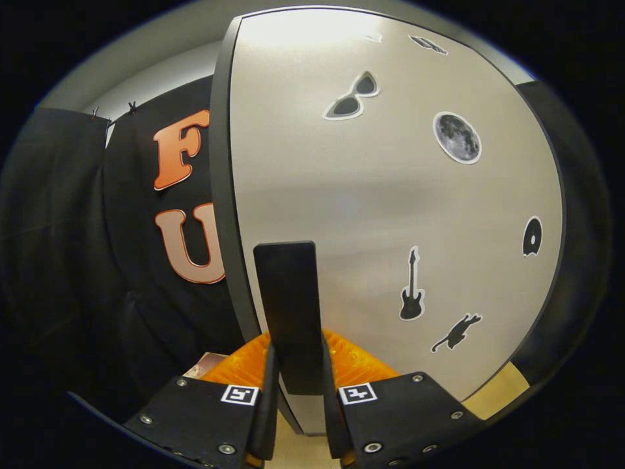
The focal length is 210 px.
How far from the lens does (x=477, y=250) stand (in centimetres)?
13.5

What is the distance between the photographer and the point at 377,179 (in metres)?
0.132

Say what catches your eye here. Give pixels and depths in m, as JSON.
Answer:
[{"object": "shoe cabinet door", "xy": [373, 196], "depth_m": 0.133}]

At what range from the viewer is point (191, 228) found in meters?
0.611

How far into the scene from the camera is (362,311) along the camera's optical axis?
14.4cm

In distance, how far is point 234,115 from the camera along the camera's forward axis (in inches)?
4.88

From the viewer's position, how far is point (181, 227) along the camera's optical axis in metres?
0.606

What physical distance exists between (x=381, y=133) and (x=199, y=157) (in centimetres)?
67.6

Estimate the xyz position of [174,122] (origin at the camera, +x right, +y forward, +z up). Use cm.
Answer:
(-54.3, 60.7, 53.1)

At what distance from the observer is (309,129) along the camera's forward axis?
12.5 cm

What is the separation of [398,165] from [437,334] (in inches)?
6.40

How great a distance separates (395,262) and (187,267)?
655 millimetres

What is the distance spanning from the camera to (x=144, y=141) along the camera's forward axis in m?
0.606

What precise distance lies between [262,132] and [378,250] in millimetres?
120

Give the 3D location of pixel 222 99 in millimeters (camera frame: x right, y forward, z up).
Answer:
(-67, 123, 121)

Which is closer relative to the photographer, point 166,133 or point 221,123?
point 221,123
